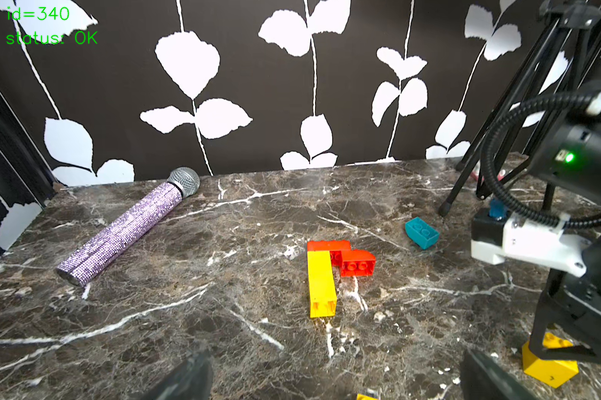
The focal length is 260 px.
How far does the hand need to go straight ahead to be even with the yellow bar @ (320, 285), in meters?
Something like 0.185 meters.
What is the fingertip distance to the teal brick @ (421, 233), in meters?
The teal brick @ (421, 233) is 0.365 meters away.
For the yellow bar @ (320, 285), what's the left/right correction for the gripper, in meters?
0.014 meters to the left or so.
